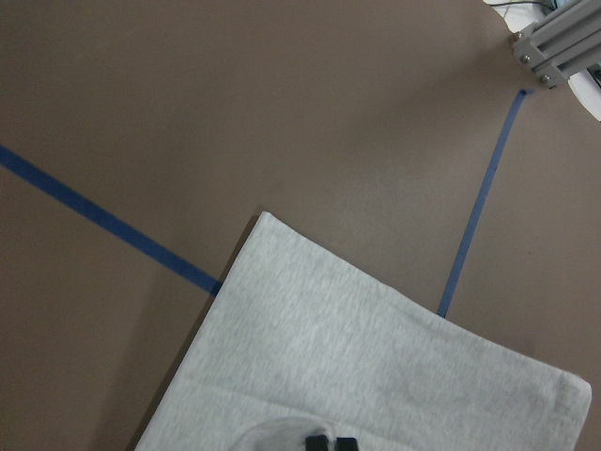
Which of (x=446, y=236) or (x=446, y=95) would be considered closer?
(x=446, y=236)

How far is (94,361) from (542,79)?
0.502 m

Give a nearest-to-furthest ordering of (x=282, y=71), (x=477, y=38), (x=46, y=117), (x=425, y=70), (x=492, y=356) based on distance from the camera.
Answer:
(x=46, y=117), (x=282, y=71), (x=492, y=356), (x=425, y=70), (x=477, y=38)

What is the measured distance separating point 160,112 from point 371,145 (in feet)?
0.564

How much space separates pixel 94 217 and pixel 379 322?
0.217 m

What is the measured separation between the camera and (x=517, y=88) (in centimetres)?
46.5

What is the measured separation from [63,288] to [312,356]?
168 millimetres

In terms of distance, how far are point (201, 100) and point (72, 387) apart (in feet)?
0.670

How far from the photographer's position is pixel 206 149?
0.311 meters

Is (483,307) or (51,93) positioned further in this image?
(483,307)

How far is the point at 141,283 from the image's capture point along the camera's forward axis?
27.6cm

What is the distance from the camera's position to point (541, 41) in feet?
1.451

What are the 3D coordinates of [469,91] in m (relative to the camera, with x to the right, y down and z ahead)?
(0.167, -0.136, 0.435)

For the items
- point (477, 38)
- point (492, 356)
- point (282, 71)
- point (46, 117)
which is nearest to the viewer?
point (46, 117)

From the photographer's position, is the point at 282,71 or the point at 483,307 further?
the point at 483,307

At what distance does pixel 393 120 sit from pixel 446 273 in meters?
0.142

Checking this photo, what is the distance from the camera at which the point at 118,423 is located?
0.256 meters

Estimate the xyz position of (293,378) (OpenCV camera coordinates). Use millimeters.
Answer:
(-5, 105, 304)

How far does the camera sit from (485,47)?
1.500 ft

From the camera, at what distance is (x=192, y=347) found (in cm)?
28.1

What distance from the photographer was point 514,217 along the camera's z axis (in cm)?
42.6

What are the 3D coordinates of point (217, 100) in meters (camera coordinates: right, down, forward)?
(-0.061, -0.094, 0.321)

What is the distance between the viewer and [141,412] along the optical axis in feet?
0.859
